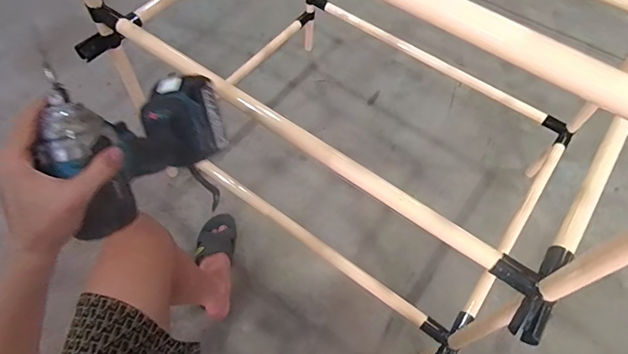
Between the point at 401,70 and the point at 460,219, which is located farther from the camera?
the point at 401,70

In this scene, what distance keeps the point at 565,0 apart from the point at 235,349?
1.497m

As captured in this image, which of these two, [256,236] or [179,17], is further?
[179,17]

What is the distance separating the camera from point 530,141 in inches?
53.48

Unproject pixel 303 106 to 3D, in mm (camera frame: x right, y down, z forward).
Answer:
(-33, -226, 1375)

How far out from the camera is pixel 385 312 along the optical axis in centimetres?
104.5

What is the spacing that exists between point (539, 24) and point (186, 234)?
1.388 m

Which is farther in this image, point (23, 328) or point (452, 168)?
point (452, 168)

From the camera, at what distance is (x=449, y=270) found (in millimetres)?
1128

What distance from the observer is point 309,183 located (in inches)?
49.71

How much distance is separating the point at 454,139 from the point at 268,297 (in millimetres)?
745

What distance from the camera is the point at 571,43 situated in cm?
145.3

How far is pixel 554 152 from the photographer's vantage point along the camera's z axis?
1069 millimetres

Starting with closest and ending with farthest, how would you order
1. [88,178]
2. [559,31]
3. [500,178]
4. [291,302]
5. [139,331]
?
[88,178] < [139,331] < [291,302] < [500,178] < [559,31]

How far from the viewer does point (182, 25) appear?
4.924 feet

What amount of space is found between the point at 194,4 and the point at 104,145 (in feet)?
4.004

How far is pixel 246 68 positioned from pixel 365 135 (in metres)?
0.413

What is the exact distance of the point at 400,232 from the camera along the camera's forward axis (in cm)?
114.8

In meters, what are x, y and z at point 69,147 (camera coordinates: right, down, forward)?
(-0.225, -0.027, 0.393)

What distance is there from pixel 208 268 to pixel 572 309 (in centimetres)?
93.9

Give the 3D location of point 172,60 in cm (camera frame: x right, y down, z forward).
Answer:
(-26.3, -21.7, 79.5)

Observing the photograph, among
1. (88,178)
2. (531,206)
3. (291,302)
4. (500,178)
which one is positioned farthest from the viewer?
(500,178)

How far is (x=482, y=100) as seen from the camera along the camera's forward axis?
54.87 inches
